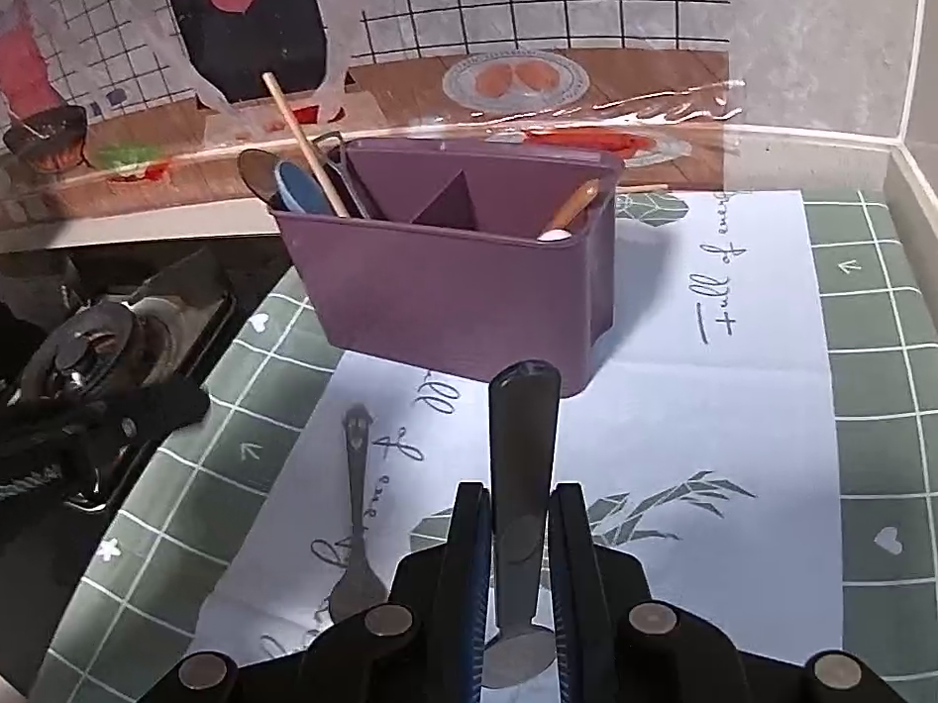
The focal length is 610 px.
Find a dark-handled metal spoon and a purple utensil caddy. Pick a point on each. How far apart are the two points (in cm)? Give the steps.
Dark-handled metal spoon: at (360, 588), depth ≈ 26.8 cm
Purple utensil caddy: at (453, 284), depth ≈ 30.7 cm
Offset in the image plane ≈ 15.3 cm
Depth offset = 30.7 − 26.8 = 3.9 cm
Total distance = √(offset in the image plane² + depth offset²) = √(15.3² + 3.9²) = 15.8 cm
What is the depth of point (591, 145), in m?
0.465
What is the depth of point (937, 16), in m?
0.302
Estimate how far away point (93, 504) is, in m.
0.303
